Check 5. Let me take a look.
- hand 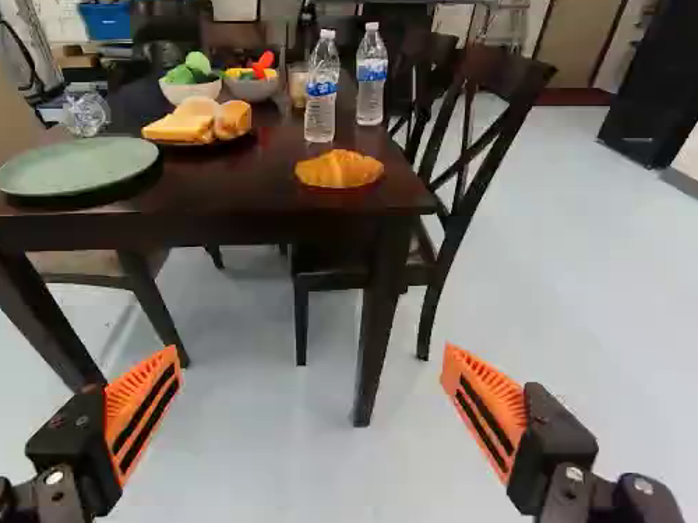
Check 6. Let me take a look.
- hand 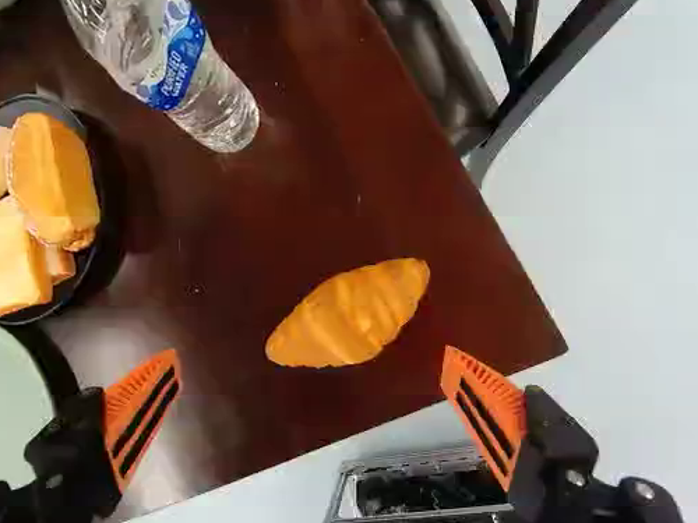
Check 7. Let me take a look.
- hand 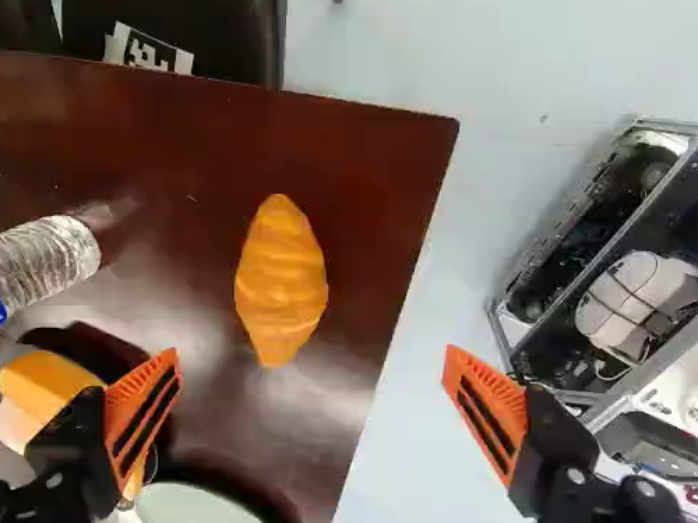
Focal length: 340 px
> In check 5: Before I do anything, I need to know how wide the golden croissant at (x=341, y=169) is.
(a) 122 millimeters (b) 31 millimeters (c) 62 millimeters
(c) 62 millimeters
